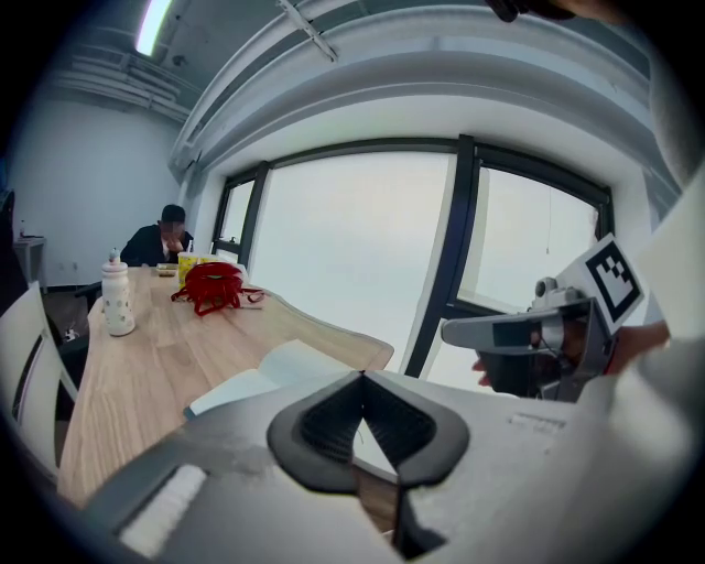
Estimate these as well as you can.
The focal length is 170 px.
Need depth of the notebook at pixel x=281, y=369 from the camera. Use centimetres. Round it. Approximately 30 centimetres.
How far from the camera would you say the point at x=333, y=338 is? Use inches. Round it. Approximately 21 inches.
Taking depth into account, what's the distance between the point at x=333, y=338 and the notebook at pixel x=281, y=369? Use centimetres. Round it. Approximately 24 centimetres.
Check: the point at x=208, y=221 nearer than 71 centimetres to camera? No.
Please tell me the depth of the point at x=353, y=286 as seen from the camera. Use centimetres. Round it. Approximately 99 centimetres.
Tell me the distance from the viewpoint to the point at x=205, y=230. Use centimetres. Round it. Approximately 163 centimetres.
